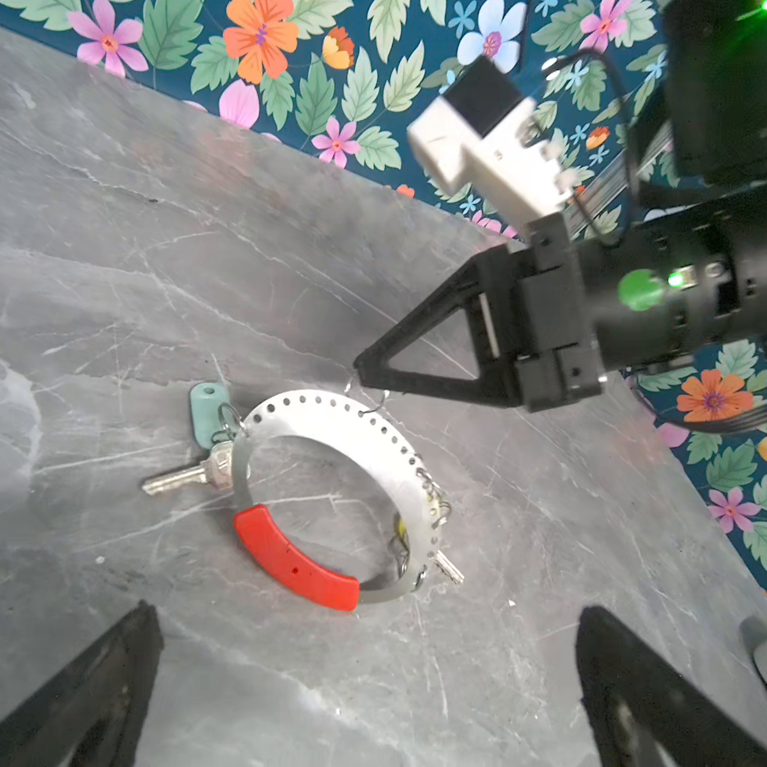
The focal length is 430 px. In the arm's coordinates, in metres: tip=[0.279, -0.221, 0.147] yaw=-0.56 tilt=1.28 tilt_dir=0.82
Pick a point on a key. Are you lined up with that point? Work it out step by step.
Key: pixel (211, 472)
Where the gripper would land if lowered vertically: (198, 725)
Error right in the picture ≈ -0.024 m, after correcting for the viewing angle (in raw pixels, the point is right of the landing spot)
Error up in the picture ≈ 0.100 m
Picture right, in the arm's axes = (cos(yaw), sin(yaw)) = (cos(-0.56), sin(-0.56)) = (0.847, -0.531)
Picture up, in the arm's axes = (-sin(yaw), cos(yaw)) = (0.531, 0.847)
Move = error right × picture right + error up × picture up = -0.024 × (0.847, -0.531) + 0.100 × (0.531, 0.847) = (0.033, 0.097) m
Goal = tip + move = (0.279, -0.221) + (0.033, 0.097) = (0.312, -0.124) m
Length of the move = √(0.033² + 0.097²) = 0.102 m
Lined up (within 0.02 m)? 0.102 ≥ 0.02, so no
